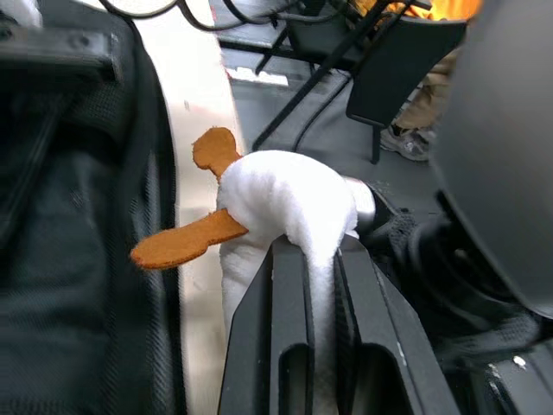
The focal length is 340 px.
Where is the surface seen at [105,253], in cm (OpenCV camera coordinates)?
(-7.2, 2.0, 14.3)

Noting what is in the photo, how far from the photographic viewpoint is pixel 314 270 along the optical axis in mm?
74

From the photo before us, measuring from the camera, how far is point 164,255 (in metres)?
0.097

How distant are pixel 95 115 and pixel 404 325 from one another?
15.3cm

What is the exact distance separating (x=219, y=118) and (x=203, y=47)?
97 mm

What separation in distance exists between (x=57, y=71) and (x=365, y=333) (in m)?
0.138

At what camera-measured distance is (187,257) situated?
3.77 inches

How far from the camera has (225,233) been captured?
10.2 cm

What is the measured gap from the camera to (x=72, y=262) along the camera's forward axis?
0.133 metres

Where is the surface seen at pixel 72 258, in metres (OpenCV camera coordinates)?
(-0.081, 0.020, 0.134)

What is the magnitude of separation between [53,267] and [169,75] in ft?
0.582

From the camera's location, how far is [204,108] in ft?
0.786

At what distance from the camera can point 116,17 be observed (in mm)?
221

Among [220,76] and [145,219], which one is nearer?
[145,219]

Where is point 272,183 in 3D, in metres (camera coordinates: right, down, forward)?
(-0.001, -0.006, 0.092)

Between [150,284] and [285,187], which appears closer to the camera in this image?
[285,187]

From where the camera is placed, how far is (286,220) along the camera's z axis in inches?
3.29

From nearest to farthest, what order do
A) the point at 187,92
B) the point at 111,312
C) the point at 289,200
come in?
the point at 289,200 < the point at 111,312 < the point at 187,92

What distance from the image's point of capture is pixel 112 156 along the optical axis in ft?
0.533

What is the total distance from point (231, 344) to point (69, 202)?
11.6 centimetres

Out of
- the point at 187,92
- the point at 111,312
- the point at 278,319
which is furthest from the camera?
the point at 187,92

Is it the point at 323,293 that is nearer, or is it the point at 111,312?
the point at 323,293

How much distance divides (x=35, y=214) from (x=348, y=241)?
12.3 centimetres
